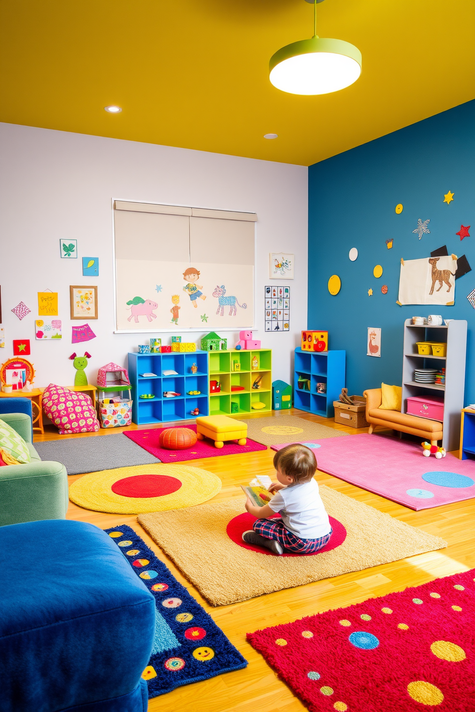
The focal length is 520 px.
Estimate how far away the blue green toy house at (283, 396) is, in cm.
661.3
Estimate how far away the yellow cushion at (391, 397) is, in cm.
527.0
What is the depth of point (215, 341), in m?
6.148
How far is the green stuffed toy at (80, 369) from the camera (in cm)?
562.9
